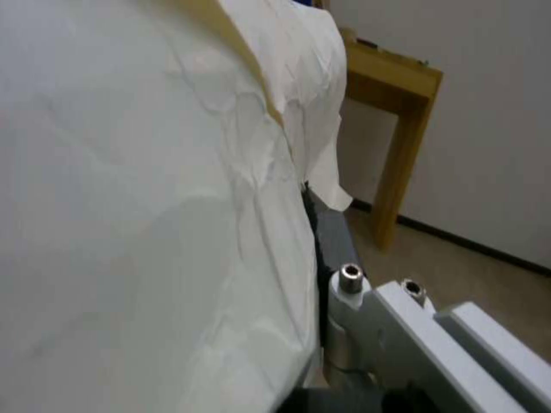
If you stretched a string from the point at (x=394, y=204) straight to the point at (x=349, y=178), how long would it be? Tell me briefly.
Between the point at (x=394, y=204) and the point at (x=349, y=178), the distance is 1.6 feet.

If you stretched a string from the point at (x=481, y=85) straight to the point at (x=531, y=232), how long would it be? Tell me briefly.
Between the point at (x=481, y=85) and the point at (x=531, y=232), the distance is 2.9 feet.

If you stretched a string from the point at (x=476, y=272) straight to the point at (x=493, y=277), how long would it be? Tell me briefly.
Between the point at (x=476, y=272) and the point at (x=493, y=277), the distance is 0.4 feet.

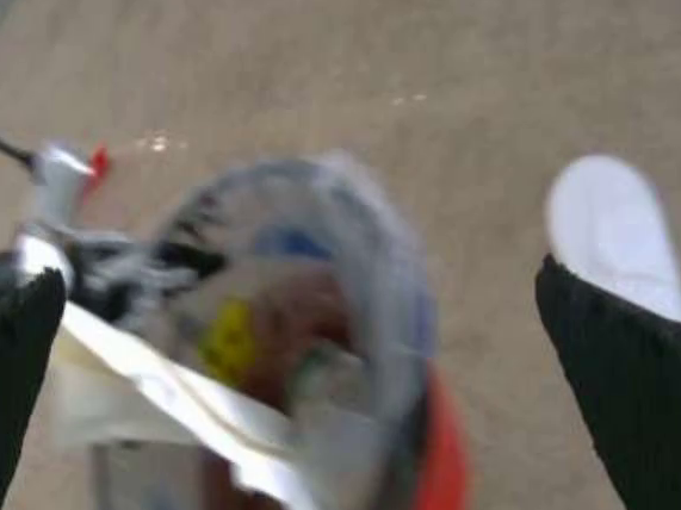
If you stretched a string from the point at (x=247, y=132) straight to the point at (x=605, y=163), how long would it be? Tell me briefly.
Between the point at (x=247, y=132) and the point at (x=605, y=163), the distance is 1.8 feet.

If you stretched a string from the point at (x=526, y=468) straight to the point at (x=612, y=112), how long would it be? Tell me briefly.
Between the point at (x=526, y=468) and the point at (x=612, y=112), the distance is 1.2 feet.

If you stretched a string from the point at (x=32, y=111) straight to the point at (x=433, y=165), how long would it be? Tell me briefly.
Between the point at (x=32, y=111) and the point at (x=433, y=165), the distance is 3.3 feet.

